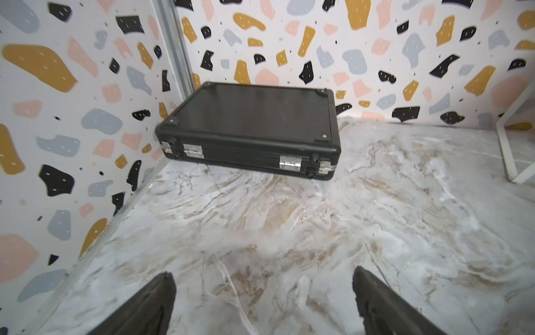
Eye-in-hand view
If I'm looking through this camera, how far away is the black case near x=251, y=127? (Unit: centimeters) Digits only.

29.5

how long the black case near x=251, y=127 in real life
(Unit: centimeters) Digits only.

28.4

